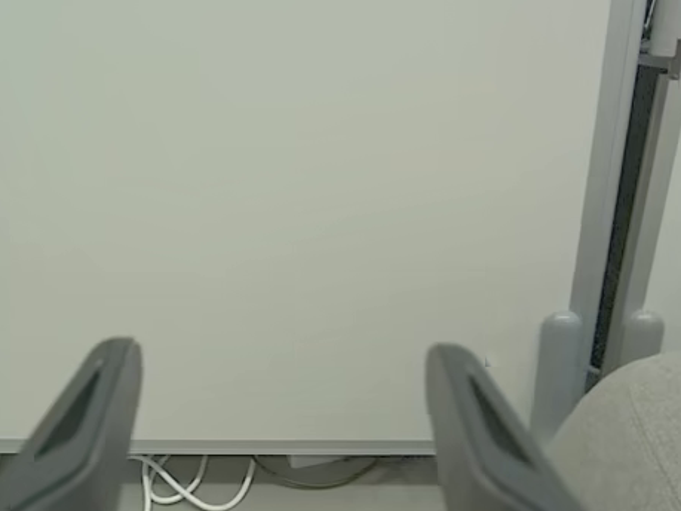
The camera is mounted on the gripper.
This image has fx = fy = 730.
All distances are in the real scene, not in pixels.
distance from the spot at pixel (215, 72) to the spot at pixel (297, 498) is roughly 48.7cm
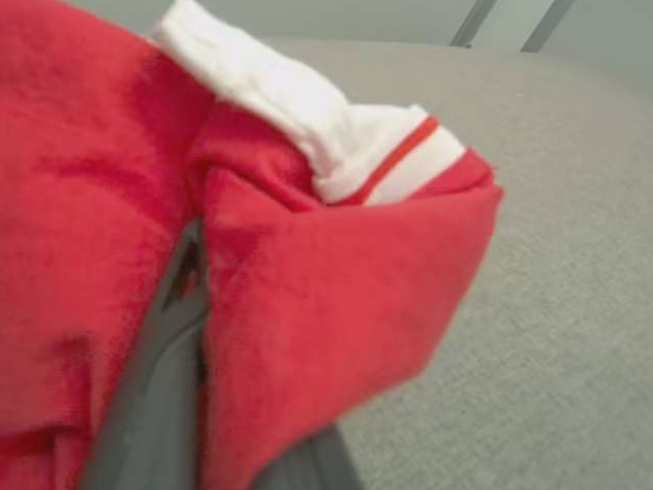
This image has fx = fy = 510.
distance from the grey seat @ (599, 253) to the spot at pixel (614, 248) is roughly 1.5cm
